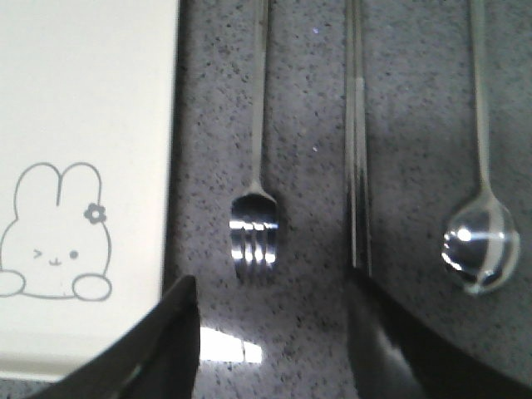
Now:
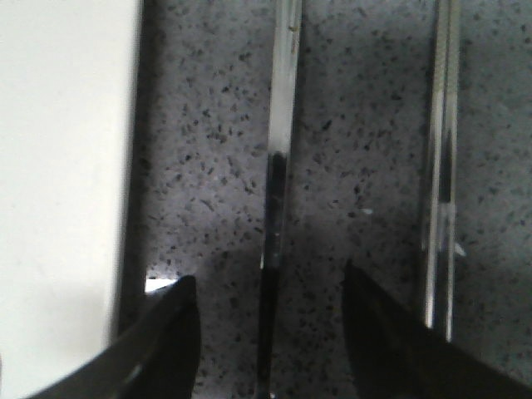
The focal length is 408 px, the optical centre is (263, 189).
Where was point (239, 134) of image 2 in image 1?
[239, 50]
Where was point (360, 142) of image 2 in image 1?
[309, 51]
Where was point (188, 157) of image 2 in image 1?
[210, 64]
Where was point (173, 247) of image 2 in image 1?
[202, 114]
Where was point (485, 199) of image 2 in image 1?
[384, 79]
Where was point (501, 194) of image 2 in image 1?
[393, 76]
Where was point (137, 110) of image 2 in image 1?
[181, 39]
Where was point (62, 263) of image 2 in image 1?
[139, 124]
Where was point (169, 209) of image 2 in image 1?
[200, 93]
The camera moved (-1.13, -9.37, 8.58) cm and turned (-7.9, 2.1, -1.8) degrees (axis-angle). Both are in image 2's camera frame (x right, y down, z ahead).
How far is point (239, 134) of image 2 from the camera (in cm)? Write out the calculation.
In image 1: (239, 50)
Lens distortion: small
Without the rotation = (239, 50) rotated by (7.9, -2.1, 1.8) degrees = (228, -18)
Disparity in y = -18 - 134 = -152 px
Pixels from centre = -18 - 189 = -207 px
Depth = (focal length * move down - pixels from centre * move ahead) / disparity = (408 * (-9.37) - (-207) * 8.58) / (-152) = (-3822.96 - (-1776.06)) / (-152) = -2046.9 / (-152) = 13.5 cm
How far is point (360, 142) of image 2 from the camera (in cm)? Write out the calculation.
In image 1: (309, 51)
Lens distortion: small
Without the rotation = (309, 51) rotated by (7.9, -2.1, 1.8) degrees = (302, -13)
Disparity in y = -13 - 142 = -155 px
Pixels from centre = -13 - 189 = -202 px
Depth = (focal length * move down - pixels from centre * move ahead) / disparity = (408 * (-9.37) - (-202) * 8.58) / (-155) = (-3822.96 - (-1733.16)) / (-155) = -2089.8 / (-155) = 13.5 cm
